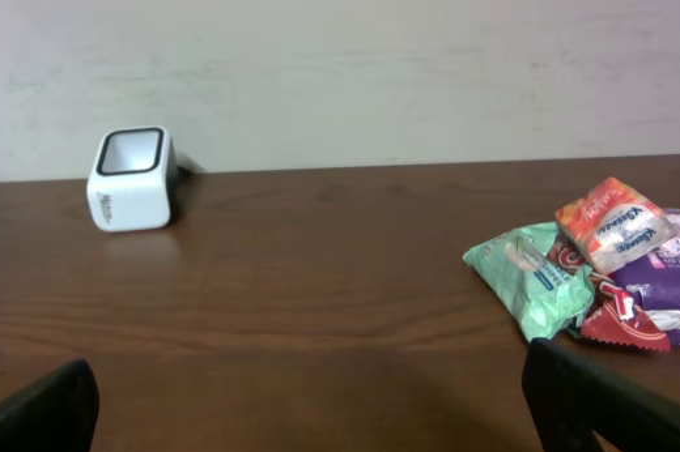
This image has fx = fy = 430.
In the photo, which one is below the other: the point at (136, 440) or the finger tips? the point at (136, 440)
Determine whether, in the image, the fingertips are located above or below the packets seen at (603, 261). below
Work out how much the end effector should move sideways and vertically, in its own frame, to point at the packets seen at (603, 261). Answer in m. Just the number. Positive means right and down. [0.216, 0.071]
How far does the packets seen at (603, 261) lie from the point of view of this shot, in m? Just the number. 0.299
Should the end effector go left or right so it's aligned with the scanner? left
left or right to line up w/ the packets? right
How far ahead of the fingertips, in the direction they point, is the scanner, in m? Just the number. 0.376
